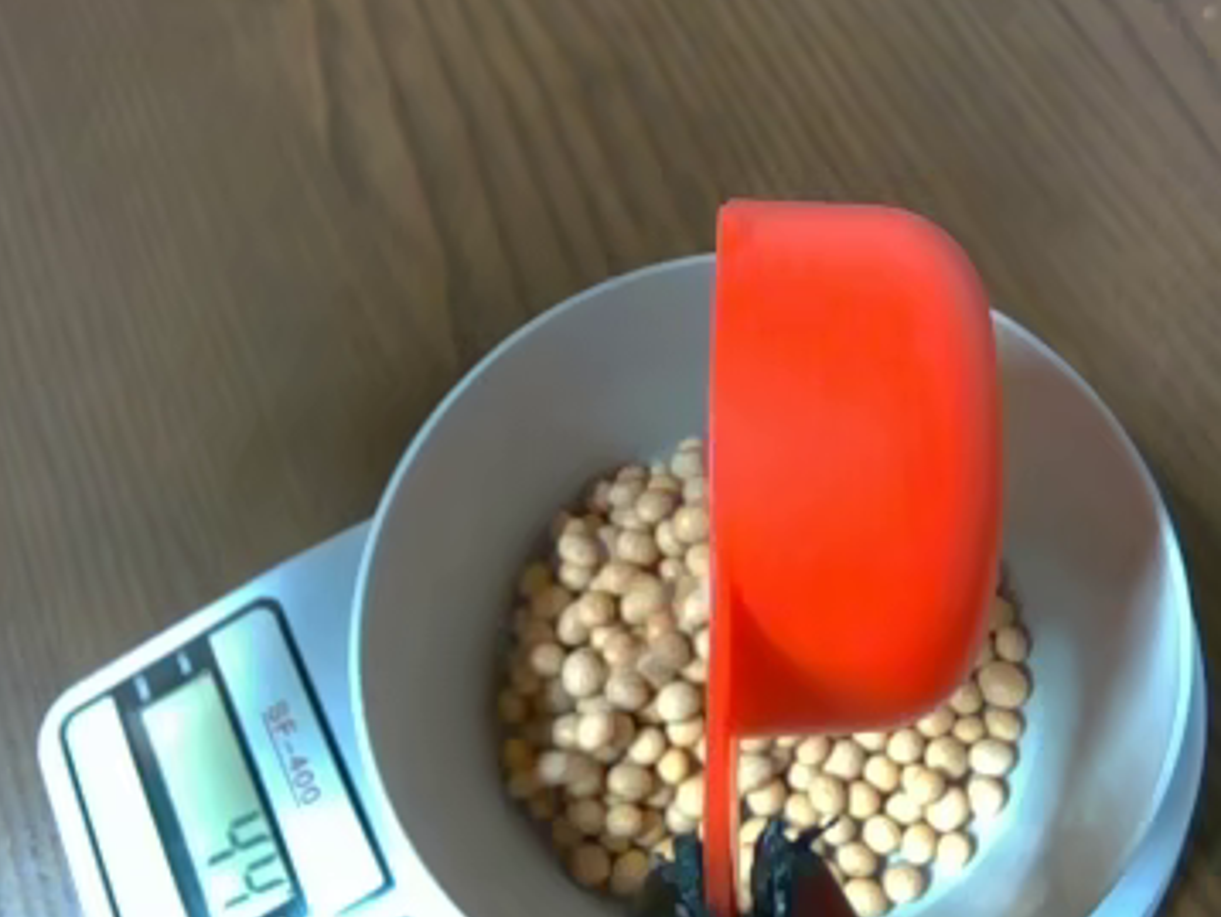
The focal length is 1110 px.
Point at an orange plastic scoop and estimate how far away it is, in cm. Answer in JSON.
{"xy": [857, 516], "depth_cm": 9.8}
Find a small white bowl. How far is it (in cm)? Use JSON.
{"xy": [584, 397], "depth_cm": 19.1}
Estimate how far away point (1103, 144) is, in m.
0.28
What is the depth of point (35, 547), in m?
0.27
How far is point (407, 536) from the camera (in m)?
0.17
